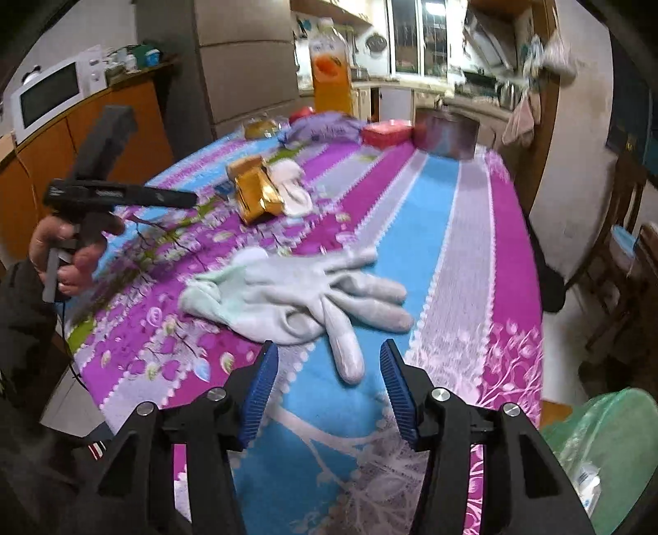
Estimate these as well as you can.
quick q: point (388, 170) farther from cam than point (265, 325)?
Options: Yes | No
Yes
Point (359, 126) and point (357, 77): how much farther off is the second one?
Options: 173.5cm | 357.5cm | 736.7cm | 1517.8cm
173.5cm
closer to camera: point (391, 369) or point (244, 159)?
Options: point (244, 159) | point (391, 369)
point (391, 369)
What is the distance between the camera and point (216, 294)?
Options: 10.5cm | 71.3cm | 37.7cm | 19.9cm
19.9cm
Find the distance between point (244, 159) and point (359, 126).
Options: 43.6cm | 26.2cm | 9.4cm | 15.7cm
26.2cm
